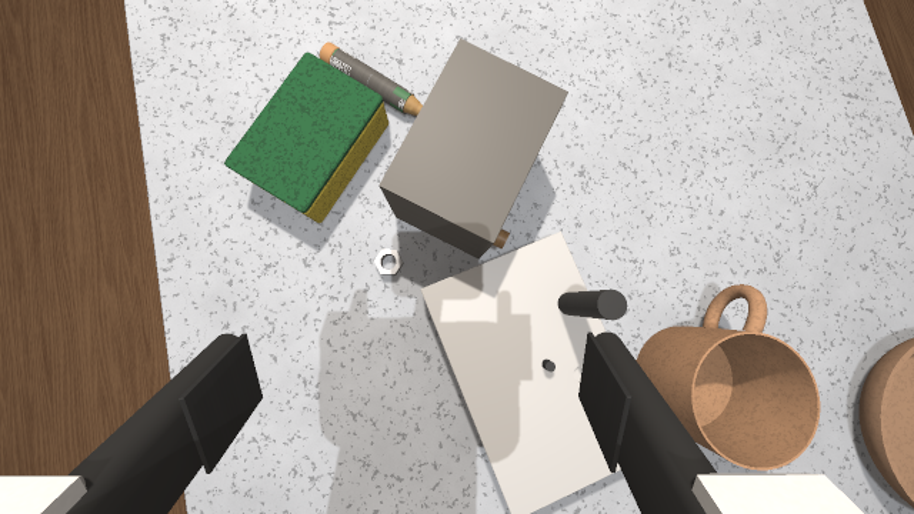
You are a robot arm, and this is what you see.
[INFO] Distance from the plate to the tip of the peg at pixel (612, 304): 6.6 cm
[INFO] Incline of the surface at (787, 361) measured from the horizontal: 90°
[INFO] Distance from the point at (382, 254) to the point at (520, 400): 14.7 cm
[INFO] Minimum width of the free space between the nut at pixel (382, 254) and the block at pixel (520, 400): 2.4 cm
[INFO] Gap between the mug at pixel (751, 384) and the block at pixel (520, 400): 1.5 cm
